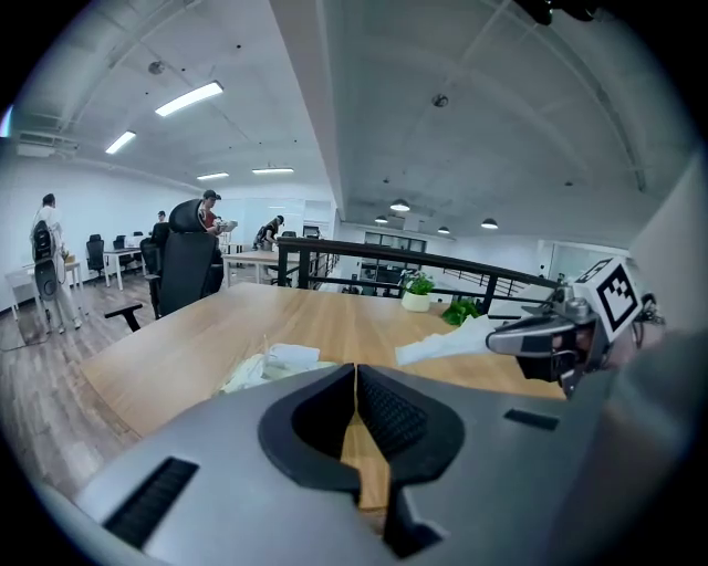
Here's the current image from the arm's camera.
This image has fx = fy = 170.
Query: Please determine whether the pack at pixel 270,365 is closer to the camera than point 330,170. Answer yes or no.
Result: Yes
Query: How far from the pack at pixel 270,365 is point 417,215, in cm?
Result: 737.7 cm
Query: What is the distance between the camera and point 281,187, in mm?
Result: 4736 mm
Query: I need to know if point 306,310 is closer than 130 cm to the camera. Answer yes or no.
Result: Yes
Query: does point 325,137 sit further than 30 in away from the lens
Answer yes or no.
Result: Yes
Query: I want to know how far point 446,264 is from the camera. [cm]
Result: 100.1 cm
